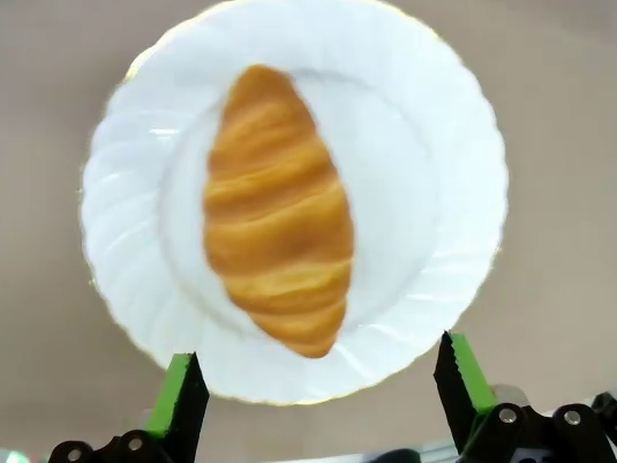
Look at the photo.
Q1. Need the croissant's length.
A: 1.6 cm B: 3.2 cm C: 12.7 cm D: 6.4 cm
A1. C

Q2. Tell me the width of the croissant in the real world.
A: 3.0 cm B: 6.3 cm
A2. B

